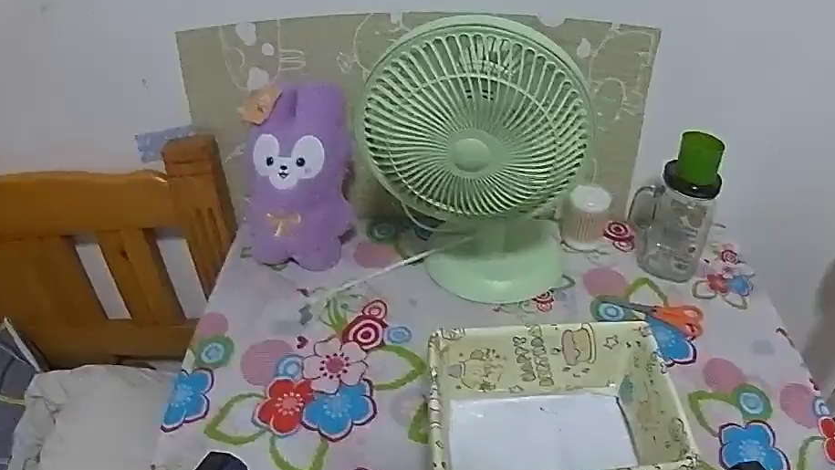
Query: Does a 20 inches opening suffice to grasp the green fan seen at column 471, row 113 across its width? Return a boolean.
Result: True
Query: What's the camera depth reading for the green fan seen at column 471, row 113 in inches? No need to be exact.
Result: 18 inches.
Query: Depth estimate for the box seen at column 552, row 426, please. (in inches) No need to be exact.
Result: 20 inches.
